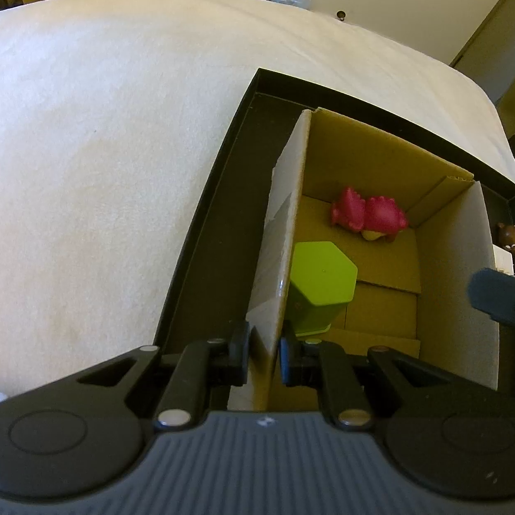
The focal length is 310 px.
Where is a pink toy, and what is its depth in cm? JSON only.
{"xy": [377, 217], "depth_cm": 22.8}
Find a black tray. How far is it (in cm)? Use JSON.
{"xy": [212, 278], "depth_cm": 23.3}
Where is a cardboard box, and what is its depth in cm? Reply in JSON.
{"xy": [410, 295], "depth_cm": 25.2}
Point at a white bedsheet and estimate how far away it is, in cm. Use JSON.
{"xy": [86, 114], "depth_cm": 25.9}
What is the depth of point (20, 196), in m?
0.217
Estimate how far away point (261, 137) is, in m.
0.286
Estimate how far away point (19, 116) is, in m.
0.242
